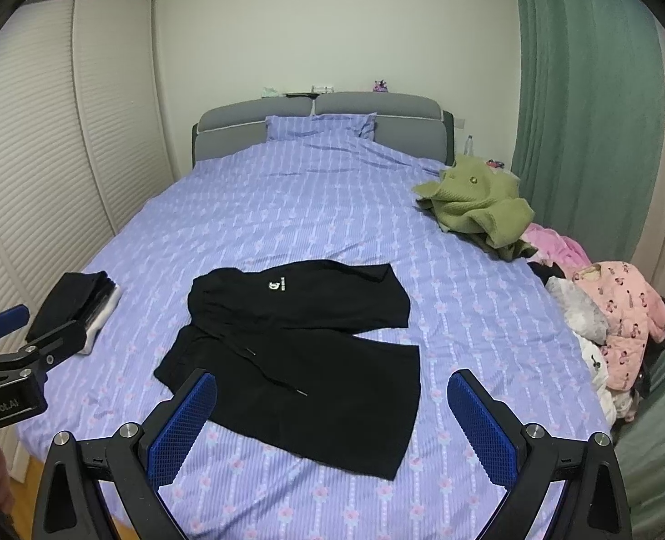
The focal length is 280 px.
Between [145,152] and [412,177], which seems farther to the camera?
[145,152]

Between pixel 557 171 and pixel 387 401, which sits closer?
pixel 387 401

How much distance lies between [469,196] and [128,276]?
3.966ft

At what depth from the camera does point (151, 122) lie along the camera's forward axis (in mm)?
1775

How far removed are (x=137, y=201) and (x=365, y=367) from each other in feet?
7.21

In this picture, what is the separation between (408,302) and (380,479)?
393mm

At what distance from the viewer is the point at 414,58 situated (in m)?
1.58

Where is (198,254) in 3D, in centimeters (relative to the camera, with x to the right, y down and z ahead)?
(-42.4, -5.3, 82.0)

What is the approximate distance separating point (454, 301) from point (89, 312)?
3.214 ft

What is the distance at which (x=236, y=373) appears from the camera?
1.619 ft

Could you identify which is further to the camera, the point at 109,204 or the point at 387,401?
the point at 109,204

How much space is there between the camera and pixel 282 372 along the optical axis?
0.50 m

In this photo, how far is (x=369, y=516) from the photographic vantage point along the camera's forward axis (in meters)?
0.30

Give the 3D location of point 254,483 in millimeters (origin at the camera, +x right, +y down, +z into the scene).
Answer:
(-125, 339, 341)

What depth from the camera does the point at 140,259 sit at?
83.1cm

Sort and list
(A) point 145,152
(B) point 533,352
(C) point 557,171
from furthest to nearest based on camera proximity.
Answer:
(A) point 145,152
(C) point 557,171
(B) point 533,352

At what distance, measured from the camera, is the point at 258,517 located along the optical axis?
11.65 inches

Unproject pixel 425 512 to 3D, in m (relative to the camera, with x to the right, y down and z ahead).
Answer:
(0.146, 0.370, 0.293)

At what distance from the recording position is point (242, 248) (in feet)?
2.71

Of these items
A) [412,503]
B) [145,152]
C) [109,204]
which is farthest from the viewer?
[145,152]

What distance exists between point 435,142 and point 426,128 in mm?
117

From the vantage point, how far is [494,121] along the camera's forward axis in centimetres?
175.3

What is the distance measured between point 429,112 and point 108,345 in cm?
212.0
